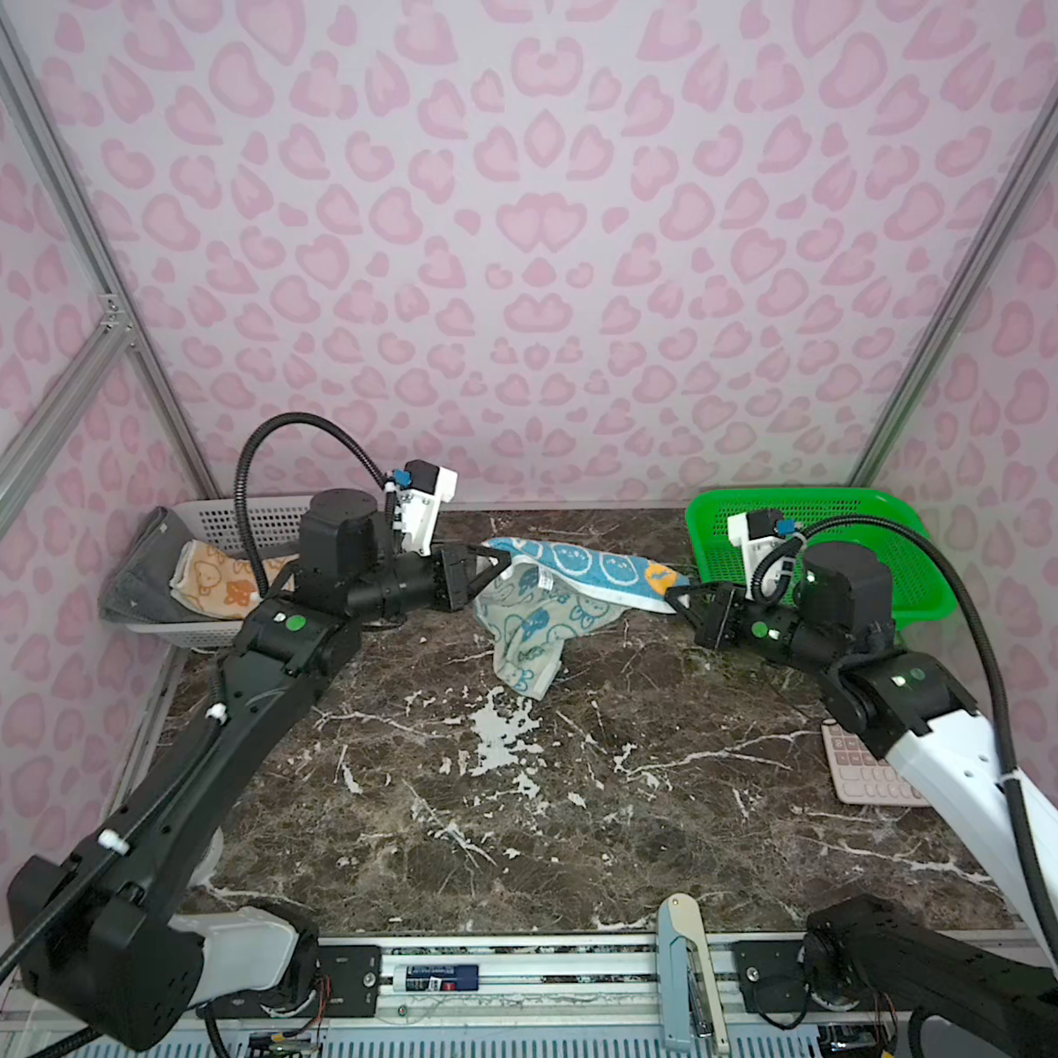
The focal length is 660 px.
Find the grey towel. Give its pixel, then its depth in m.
(139, 587), 0.948 m
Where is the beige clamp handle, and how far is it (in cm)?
(685, 916), 76.4 cm
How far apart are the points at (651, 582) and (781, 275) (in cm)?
52.2
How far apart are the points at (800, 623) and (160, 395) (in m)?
0.979
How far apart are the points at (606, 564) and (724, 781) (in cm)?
39.0
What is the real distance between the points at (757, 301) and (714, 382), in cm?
14.1
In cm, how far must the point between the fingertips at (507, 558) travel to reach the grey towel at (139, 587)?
58.2
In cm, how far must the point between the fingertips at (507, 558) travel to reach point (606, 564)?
11.3
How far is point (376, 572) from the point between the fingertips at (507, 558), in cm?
15.5
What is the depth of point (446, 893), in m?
0.812
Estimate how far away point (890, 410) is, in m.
1.090
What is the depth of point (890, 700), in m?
0.508
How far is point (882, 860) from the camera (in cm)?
83.1
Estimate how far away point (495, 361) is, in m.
1.046
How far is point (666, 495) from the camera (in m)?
1.257
